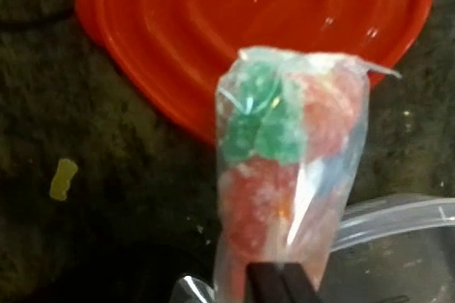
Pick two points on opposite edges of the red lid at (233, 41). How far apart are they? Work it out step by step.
Actual span ≈ 17.0 cm
Endpoints: (96, 41), (413, 41)
Span in the image = 413 - 96 = 317 px
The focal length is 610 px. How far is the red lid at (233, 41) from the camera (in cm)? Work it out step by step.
Distance = focal length × actual span / span in the image = 610 × 17.0 / 317 = 32.7 cm
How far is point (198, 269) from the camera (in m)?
0.392
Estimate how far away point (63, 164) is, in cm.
39.9
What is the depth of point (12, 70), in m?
0.379
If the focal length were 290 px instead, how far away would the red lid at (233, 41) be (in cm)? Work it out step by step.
Distance = focal length × actual span / span in the image = 290 × 17.0 / 317 = 15.6 cm
